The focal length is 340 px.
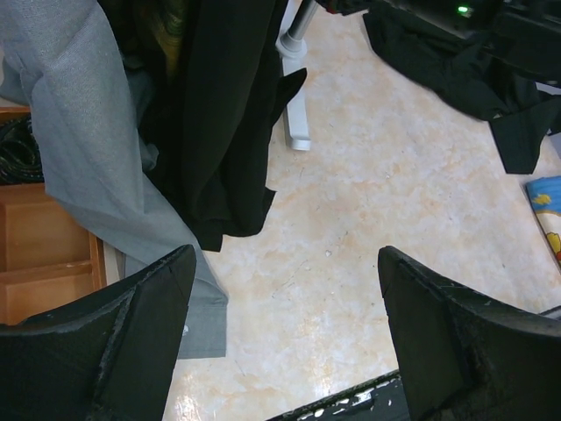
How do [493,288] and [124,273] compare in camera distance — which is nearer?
[124,273]

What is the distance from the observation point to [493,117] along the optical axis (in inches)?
26.20

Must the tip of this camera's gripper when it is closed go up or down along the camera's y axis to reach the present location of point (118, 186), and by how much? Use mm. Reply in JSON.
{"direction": "up", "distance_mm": 36}

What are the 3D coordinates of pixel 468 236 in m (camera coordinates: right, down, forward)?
(0.300, 0.042, 0.556)

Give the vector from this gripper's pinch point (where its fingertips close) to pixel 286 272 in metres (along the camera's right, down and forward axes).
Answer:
(0.001, 0.059, 0.286)

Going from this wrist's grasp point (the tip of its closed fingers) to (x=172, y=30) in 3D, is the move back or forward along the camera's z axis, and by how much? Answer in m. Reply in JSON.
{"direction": "forward", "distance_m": 0.091}

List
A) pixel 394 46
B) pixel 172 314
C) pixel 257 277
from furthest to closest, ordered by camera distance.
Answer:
1. pixel 394 46
2. pixel 257 277
3. pixel 172 314

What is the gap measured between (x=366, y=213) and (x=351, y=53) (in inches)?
12.14

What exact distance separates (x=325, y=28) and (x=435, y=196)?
1.163 feet

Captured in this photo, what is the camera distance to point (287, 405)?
0.38 metres

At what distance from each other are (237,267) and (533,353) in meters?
0.38

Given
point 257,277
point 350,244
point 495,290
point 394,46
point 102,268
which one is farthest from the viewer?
point 394,46

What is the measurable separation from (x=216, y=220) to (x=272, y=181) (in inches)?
4.08

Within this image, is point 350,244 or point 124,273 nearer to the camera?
point 124,273

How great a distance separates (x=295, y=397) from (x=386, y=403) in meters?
0.12

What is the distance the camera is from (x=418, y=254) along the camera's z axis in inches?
20.12

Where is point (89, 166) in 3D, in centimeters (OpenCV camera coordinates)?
(-12.6, -2.9, 22.0)

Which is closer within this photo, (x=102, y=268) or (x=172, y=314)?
(x=172, y=314)

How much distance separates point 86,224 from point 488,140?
0.69 meters

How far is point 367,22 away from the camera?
0.65m

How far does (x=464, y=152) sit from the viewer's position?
62.2 centimetres

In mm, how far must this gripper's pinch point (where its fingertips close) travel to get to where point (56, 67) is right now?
134

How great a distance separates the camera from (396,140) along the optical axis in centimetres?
57.6

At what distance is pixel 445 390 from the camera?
85 millimetres

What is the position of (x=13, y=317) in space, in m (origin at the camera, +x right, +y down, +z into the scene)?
(-0.262, 0.103, 0.327)

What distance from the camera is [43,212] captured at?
14.41 inches

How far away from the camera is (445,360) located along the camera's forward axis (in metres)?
0.09
